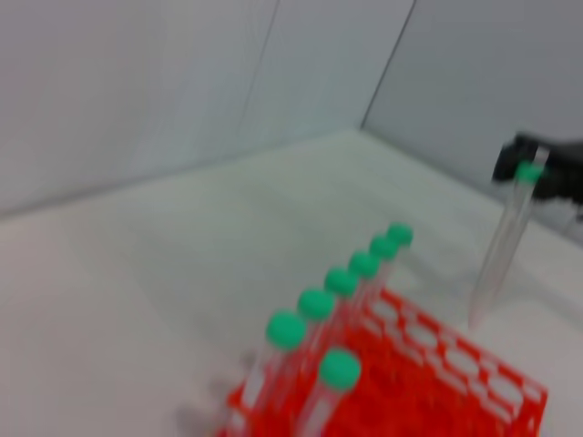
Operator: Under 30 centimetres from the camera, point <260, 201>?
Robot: Nope.
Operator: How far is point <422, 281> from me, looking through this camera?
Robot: 62.0 centimetres.
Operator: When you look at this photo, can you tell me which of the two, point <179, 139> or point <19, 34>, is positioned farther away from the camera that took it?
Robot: Point <179, 139>.
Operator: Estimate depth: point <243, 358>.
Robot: 42.5 centimetres.
